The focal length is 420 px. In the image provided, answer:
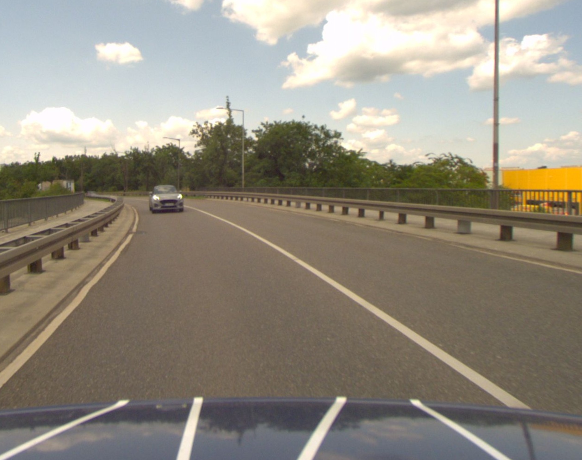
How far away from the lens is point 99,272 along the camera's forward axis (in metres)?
7.61

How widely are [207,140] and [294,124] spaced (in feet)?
45.6

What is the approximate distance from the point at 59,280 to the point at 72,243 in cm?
116

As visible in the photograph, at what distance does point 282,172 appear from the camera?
41.8m

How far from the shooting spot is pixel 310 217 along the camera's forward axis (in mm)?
18618

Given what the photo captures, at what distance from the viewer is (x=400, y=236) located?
12.3m

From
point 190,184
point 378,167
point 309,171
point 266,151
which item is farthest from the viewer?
point 190,184

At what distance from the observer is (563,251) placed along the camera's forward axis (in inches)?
343

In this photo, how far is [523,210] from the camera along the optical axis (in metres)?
13.4

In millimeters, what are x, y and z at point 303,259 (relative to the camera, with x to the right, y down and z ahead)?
(189, 602, 9142)

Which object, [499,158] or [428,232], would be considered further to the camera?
[499,158]

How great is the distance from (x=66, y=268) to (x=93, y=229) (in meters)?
2.65

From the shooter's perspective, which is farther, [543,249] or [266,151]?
[266,151]

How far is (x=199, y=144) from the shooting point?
5363cm

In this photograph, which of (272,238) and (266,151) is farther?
(266,151)

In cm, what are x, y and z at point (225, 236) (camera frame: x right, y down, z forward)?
(-206, 22, 1294)

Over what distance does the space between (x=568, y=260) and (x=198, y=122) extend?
48.0 meters

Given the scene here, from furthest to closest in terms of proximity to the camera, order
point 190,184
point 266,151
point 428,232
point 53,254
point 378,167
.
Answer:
point 190,184
point 378,167
point 266,151
point 428,232
point 53,254

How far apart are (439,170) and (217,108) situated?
81.4 feet

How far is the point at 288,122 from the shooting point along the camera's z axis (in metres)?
51.0

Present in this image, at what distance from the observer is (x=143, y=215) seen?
72.3 feet

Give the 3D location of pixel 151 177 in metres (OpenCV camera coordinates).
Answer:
(-26.14, -9.62, 75.11)

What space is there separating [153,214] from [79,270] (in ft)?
51.8
